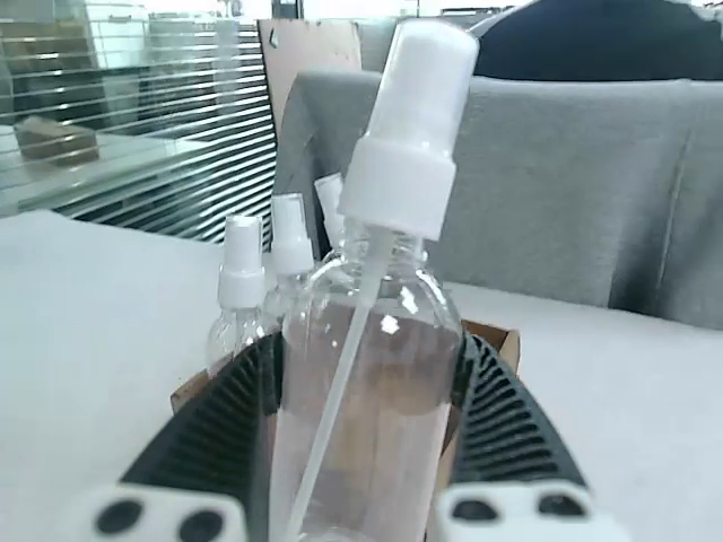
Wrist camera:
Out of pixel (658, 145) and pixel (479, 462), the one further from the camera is pixel (658, 145).
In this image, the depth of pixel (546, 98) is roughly 412 mm.
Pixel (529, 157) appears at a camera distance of 431 mm.
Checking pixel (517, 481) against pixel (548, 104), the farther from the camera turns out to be pixel (548, 104).
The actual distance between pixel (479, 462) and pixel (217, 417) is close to 48 mm.
